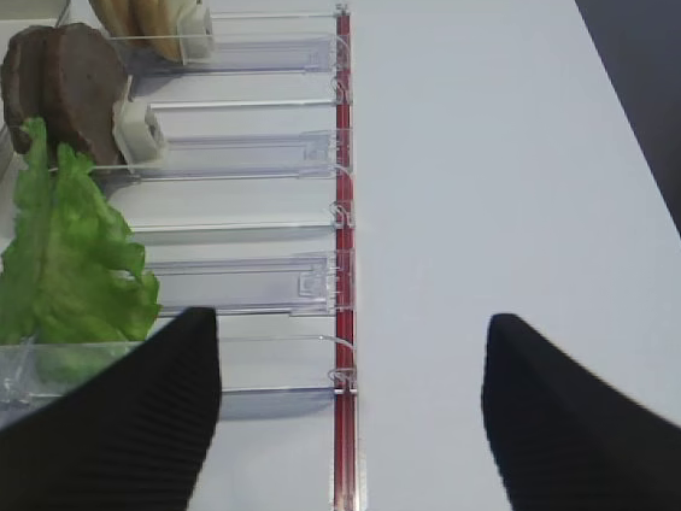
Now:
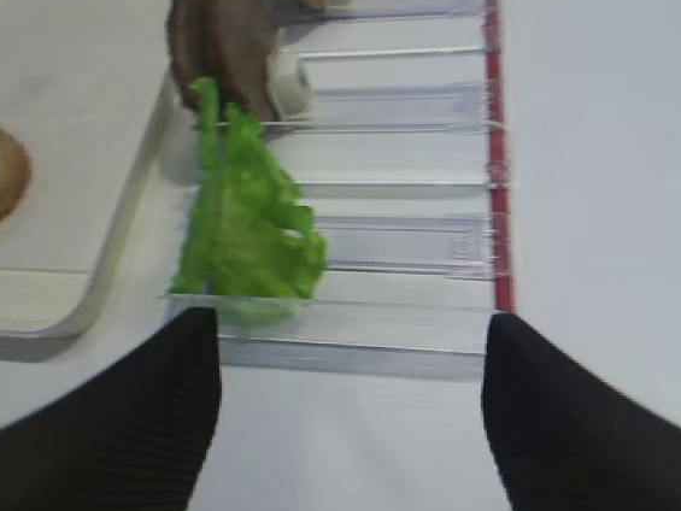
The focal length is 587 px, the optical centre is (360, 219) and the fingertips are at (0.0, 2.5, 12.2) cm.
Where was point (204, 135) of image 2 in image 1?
[25, 172]
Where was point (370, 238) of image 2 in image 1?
[216, 281]
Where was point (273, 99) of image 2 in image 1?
[118, 145]
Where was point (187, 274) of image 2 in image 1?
[1, 323]
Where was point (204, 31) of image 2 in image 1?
[43, 76]
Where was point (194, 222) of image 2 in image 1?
[7, 264]
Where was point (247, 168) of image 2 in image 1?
[76, 208]
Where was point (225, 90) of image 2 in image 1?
[62, 134]
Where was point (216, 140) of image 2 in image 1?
[40, 179]
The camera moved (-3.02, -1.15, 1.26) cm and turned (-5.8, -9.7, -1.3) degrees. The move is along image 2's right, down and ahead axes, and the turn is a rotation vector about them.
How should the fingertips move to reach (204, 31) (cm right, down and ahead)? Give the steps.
Same point in image 1: (43, 76)
Lens distortion: small
Without the rotation = (43, 76) rotated by (5.8, 9.7, 1.3) degrees = (158, 18)
Disparity in x = 158 − 204 = -46 px
Pixels from centre = 158 − 360 = -202 px
Depth = (focal length × move right − pixels from centre × move ahead) / disparity = (587 × (-3.02) − (-202) × 1.26) / (-46) = (-1772.74 − (-254.52)) / (-46) = -1518.22 / (-46) = 33.0 cm
Right of the camera = (x − centre x) × depth / focal length = (204 − 360) × 33.0 / 587 = -8.8 cm
Down from the camera = (y − centre y) × depth / focal length = (31 − 219) × 33.0 / 587 = -10.6 cm
Offset = (right, down, depth) − fingertips = (-8.8, -10.6, 33.0) − (0.0, 2.5, 12.2) = (-8.8, -13.1, 20.8) cm
If I closed now, would that point be between the fingertips? no
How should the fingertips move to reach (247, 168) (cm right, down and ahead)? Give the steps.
Same point in image 1: (76, 208)
Lens distortion: small
Without the rotation = (76, 208) rotated by (5.8, 9.7, 1.3) degrees = (190, 146)
Disparity in x = 190 − 247 = -57 px
Pixels from centre = 190 − 360 = -170 px
Depth = (focal length × move right − pixels from centre × move ahead) / disparity = (587 × (-3.02) − (-170) × 1.26) / (-57) = (-1772.74 − (-214.2)) / (-57) = -1558.54 / (-57) = 27.3 cm
Right of the camera = (x − centre x) × depth / focal length = (247 − 360) × 27.3 / 587 = -5.3 cm
Down from the camera = (y − centre y) × depth / focal length = (168 − 219) × 27.3 / 587 = -2.4 cm
Offset = (right, down, depth) − fingertips = (-5.3, -2.4, 27.3) − (0.0, 2.5, 12.2) = (-5.3, -4.9, 15.1) cm
If I closed now, would that point be between the fingertips? no
